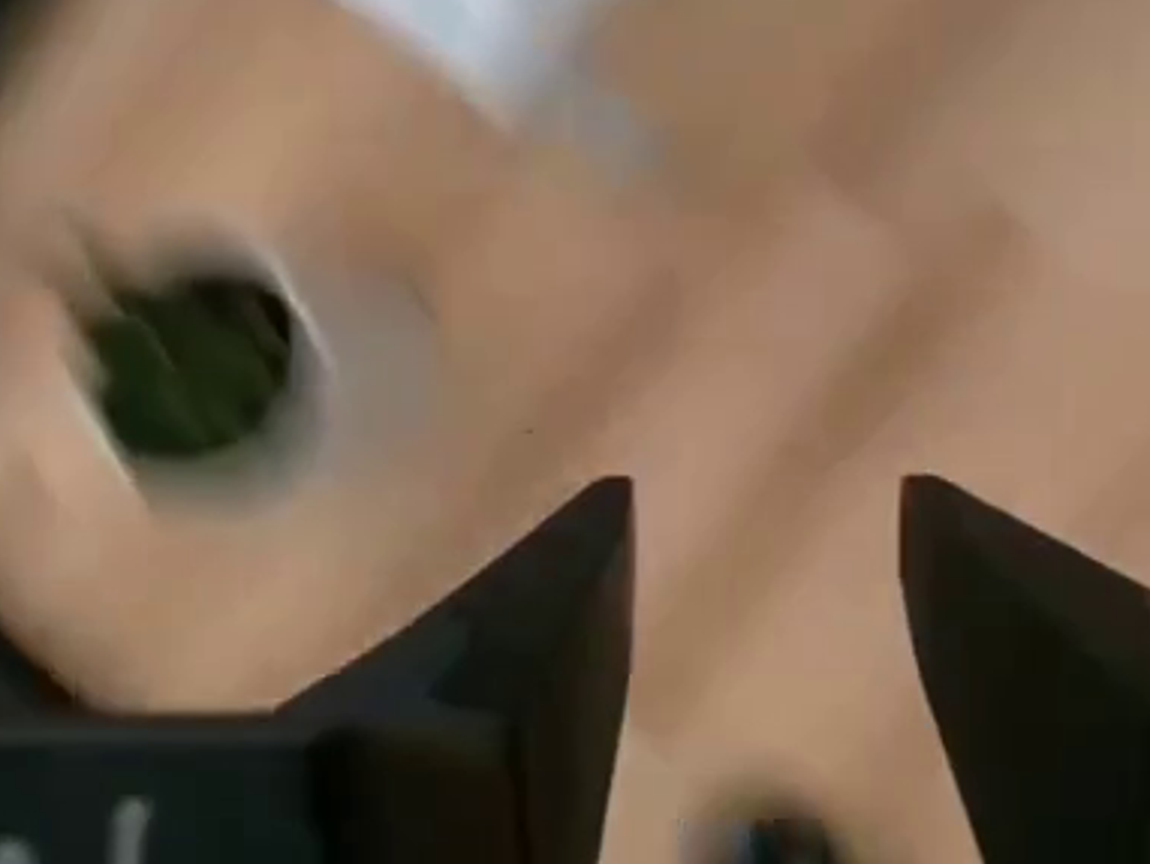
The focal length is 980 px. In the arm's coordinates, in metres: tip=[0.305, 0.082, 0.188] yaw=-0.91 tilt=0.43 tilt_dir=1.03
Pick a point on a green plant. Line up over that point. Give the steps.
Green plant: at (197, 365)
Going straight down, the gripper lands at: (822, 449)
Offset right in the image ≈ -0.166 m
Offset up in the image ≈ 0.024 m
Image right, in the arm's axes = (cos(yaw), sin(yaw)) = (cos(-0.91), sin(-0.91)) = (0.614, -0.790)
Image up, in the arm's axes = (-sin(yaw), cos(yaw)) = (0.790, 0.614)
Move = offset right × image right + offset up × image up = -0.166 × (0.614, -0.790) + 0.024 × (0.790, 0.614) = (-0.083, 0.146) m
Goal = tip + move = (0.305, 0.082) + (-0.083, 0.146) = (0.222, 0.228) m
Distance to move = √((-0.083)² + 0.146²) = 0.168 m
Lined up already (within 0.02 m)? 0.168 ≥ 0.02, so no
